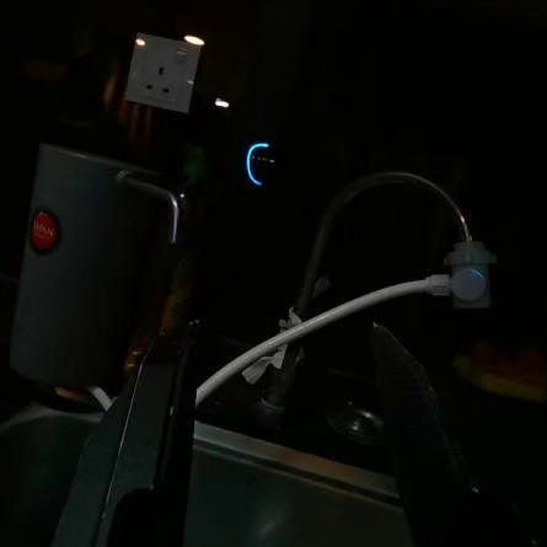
Operator: Viewed upside down, would the wall socket look higher in the photo than the faucet?
Robot: no
Operator: If the wall socket slid into the faucet, which way would the faucet get knocked from the camera's view, right or left?
Robot: right
Operator: If the wall socket slid into the faucet, which way would the faucet get knocked from the camera's view, right or left?
Robot: right
